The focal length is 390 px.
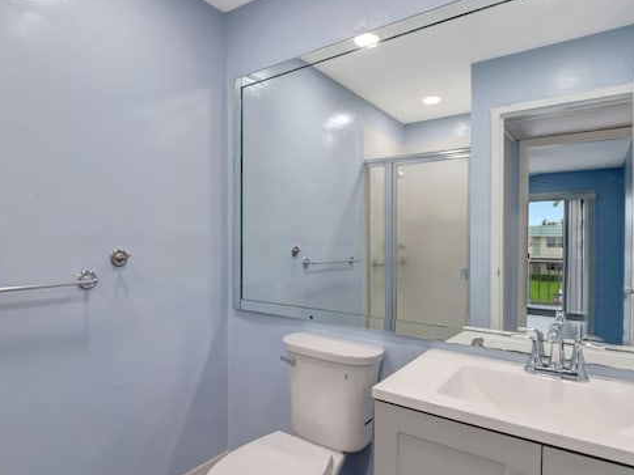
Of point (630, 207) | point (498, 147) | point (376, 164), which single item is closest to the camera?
point (630, 207)

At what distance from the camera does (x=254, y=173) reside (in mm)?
2047

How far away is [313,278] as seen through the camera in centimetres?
198

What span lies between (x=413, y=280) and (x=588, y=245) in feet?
1.95

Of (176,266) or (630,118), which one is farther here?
(176,266)

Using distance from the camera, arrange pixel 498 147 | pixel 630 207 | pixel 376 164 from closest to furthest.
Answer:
1. pixel 630 207
2. pixel 498 147
3. pixel 376 164

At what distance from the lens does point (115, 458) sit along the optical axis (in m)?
1.55

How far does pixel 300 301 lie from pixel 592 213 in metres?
1.21

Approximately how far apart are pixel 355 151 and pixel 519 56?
2.38 ft

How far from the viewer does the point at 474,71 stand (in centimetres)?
147

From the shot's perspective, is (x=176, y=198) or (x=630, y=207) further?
(x=176, y=198)

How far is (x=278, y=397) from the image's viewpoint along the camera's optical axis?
73.9 inches

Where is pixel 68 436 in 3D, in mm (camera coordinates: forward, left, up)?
(1404, 913, -731)

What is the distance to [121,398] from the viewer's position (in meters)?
1.57

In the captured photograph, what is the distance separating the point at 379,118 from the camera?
1751 millimetres

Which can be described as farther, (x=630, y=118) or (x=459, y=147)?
(x=459, y=147)

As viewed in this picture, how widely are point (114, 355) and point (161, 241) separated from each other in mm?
506

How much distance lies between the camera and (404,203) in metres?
1.68

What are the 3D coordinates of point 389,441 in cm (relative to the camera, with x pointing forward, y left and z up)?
(108, -20, -56)

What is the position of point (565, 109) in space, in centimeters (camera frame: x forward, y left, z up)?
(130, -79, 41)

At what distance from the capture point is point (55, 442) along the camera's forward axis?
1.37 metres

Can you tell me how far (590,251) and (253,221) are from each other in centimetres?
142

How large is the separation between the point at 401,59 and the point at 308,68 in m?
0.45
